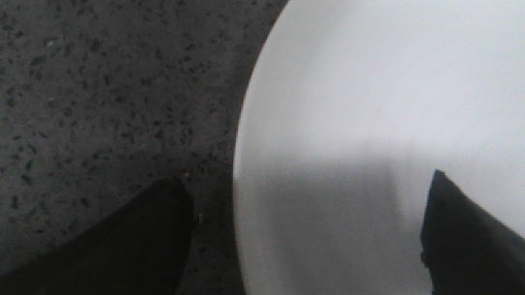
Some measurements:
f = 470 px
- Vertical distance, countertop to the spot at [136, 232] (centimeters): 4.5
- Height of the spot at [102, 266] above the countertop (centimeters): 5.6
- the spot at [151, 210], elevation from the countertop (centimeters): 3.8
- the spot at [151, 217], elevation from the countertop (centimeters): 3.9
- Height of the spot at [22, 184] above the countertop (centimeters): 0.0
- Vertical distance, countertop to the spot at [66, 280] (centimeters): 6.4
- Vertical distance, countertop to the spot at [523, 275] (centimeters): 7.5
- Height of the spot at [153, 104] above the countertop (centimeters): 0.0
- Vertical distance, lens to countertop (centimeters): 14.5
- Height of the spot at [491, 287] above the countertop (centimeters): 6.5
